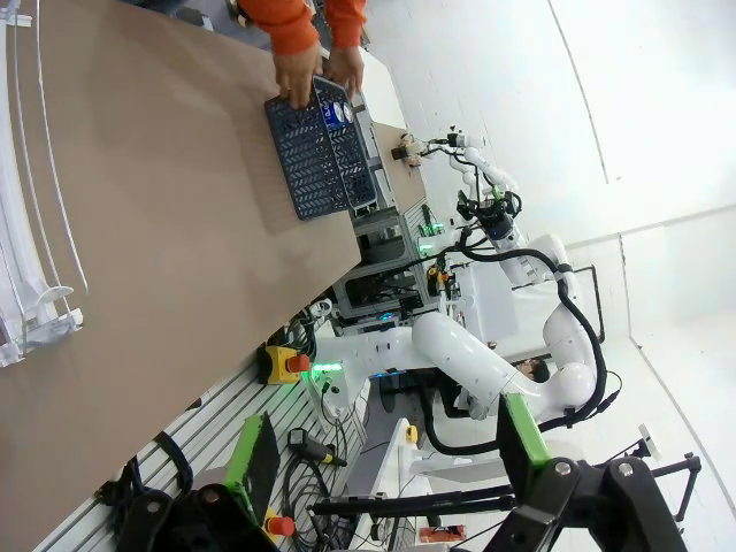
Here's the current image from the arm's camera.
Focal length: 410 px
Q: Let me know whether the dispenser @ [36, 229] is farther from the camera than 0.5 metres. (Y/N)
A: N
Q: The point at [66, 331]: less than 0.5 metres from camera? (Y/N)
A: Y
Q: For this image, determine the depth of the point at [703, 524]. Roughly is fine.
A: Roughly 1.7 metres
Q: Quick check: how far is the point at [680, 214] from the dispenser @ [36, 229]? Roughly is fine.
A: Roughly 4.9 metres
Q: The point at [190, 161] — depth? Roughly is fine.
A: Roughly 0.6 metres
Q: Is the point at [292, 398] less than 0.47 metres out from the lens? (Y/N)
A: N
